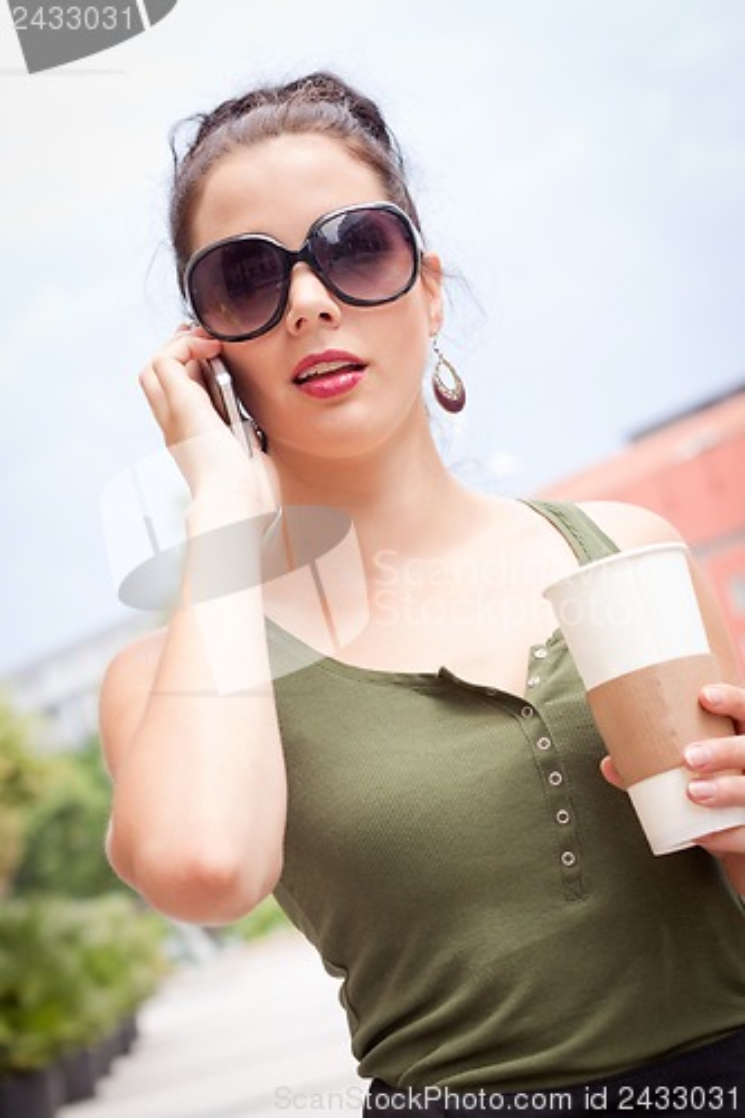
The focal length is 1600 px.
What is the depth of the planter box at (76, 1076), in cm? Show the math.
Edges: (75, 1052), (81, 1101)
True size ≈ 20.1 cm
Size in the image = sqrt((81 - 75)^2 + (1101 - 1052)^2) = 49 px
Depth = focal length * true size / size in the image = 1600 * 20.1 / 49 = 656.3 cm
